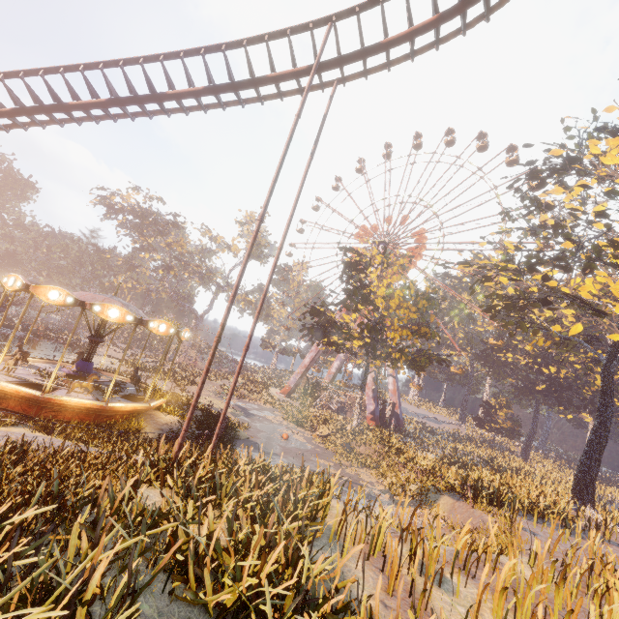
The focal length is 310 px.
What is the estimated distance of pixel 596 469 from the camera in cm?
2102

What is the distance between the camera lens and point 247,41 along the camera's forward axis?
1210 centimetres

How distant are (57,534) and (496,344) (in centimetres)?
4113

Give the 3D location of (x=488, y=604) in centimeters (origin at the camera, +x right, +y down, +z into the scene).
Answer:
(397, 653, 684)

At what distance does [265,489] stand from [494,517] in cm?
1178

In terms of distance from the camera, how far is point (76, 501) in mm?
5645

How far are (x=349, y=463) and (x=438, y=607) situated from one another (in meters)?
16.1

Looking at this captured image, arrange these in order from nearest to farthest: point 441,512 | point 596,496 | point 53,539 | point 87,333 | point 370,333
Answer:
point 53,539 → point 441,512 → point 370,333 → point 596,496 → point 87,333

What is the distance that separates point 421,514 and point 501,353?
47693mm

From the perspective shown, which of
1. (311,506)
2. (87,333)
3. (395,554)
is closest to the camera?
(395,554)

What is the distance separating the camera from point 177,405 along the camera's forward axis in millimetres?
19172

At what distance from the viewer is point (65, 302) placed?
38.0 ft

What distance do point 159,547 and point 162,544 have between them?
8.0 inches

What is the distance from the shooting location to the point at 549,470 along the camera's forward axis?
42.9 metres

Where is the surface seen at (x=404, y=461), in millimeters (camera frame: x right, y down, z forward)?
(6791, 10859, 22062)

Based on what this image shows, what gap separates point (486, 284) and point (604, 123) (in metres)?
13.7

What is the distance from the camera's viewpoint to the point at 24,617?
10.5ft

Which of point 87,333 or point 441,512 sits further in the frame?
point 87,333

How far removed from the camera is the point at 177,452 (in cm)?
850

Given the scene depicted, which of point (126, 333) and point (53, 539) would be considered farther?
point (126, 333)

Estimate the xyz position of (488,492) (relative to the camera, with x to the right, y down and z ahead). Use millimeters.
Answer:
(8944, 9137, 15430)

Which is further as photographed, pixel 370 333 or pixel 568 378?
pixel 568 378

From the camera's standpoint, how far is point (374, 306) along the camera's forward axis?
27.0 m
